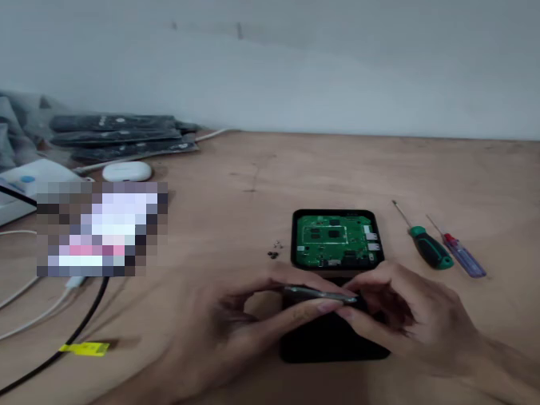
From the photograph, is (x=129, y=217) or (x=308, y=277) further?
(x=129, y=217)

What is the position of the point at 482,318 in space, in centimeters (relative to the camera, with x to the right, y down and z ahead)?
(22.8, 16.4, 20.8)

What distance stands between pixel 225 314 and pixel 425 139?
1.793ft

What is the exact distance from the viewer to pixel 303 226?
12.88 inches

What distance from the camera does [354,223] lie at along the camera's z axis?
32.1 cm

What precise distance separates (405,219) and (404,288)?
0.202 metres

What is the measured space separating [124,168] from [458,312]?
18.34 inches

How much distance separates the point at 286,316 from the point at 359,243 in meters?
0.168

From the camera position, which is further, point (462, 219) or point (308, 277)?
point (462, 219)

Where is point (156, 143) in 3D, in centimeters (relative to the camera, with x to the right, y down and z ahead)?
(-16.7, -11.5, 46.7)

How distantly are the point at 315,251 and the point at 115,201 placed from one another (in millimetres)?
263

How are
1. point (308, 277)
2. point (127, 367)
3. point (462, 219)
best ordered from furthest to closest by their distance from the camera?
point (462, 219), point (127, 367), point (308, 277)

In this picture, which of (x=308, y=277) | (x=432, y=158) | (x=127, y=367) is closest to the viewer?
(x=308, y=277)

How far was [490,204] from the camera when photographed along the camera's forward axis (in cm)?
33.6

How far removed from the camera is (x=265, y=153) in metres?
0.477

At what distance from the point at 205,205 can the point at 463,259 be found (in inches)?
14.09

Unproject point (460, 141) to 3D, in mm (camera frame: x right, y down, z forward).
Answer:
(392, -172, 481)

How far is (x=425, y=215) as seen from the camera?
0.329 meters

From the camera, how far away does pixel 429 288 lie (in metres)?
0.153

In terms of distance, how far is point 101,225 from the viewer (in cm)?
35.7

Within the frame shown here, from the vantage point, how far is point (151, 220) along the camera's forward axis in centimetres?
39.1

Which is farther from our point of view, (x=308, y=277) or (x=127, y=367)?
(x=127, y=367)

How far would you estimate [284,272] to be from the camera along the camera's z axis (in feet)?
0.539
